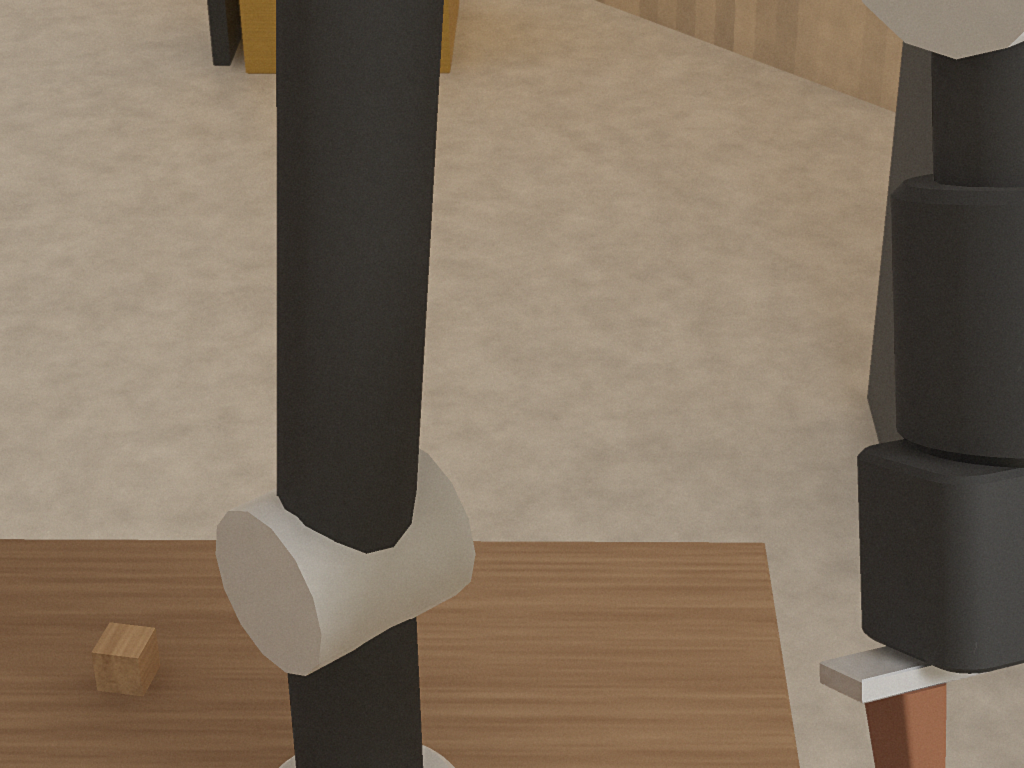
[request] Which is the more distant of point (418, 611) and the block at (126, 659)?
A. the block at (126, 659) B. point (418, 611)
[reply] A
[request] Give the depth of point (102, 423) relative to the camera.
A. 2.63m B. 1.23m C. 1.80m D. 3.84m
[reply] A
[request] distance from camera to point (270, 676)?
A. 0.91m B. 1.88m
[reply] A
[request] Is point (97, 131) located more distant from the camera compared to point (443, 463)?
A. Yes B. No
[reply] A
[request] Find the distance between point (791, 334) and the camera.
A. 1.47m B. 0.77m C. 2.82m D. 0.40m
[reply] C
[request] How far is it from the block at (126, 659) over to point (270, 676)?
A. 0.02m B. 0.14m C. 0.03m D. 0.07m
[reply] D
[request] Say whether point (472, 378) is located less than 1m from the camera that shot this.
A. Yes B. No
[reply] B
